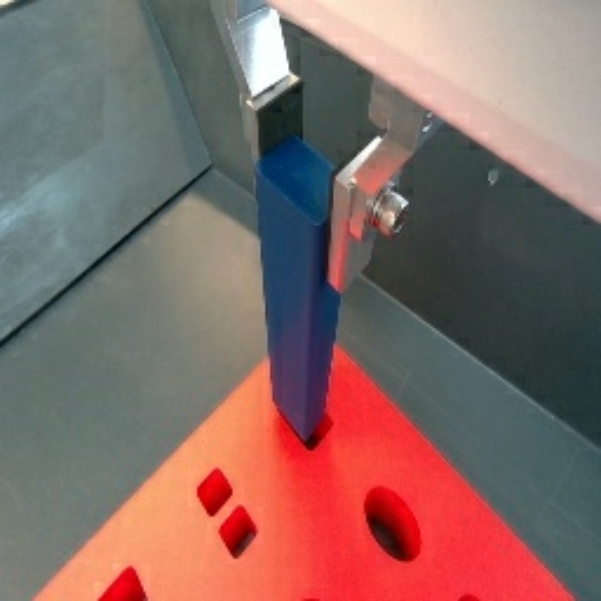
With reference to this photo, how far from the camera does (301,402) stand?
210 millimetres

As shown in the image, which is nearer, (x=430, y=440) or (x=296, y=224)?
(x=296, y=224)

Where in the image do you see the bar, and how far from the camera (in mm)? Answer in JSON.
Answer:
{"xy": [301, 329], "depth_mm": 167}

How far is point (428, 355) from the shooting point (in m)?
0.334

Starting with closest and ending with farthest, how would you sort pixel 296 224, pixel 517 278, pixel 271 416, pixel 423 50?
pixel 423 50 → pixel 296 224 → pixel 271 416 → pixel 517 278

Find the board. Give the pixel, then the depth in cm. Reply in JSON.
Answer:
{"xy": [306, 529], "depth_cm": 22.2}

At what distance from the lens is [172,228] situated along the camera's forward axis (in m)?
0.427

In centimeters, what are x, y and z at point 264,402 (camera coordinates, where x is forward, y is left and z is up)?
(26.3, 2.1, -5.5)

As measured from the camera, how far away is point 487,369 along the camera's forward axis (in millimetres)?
325

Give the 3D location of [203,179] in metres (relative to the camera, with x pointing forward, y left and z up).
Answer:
(0.469, 0.116, 0.116)

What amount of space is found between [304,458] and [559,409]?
0.219 m

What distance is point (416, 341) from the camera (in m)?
0.342

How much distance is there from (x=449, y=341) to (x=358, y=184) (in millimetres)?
268

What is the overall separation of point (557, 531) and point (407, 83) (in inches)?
11.64

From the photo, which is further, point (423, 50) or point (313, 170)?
point (313, 170)

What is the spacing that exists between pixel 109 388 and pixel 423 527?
272mm

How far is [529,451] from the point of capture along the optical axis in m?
0.289

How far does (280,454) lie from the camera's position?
0.802ft

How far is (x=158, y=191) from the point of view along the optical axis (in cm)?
44.1
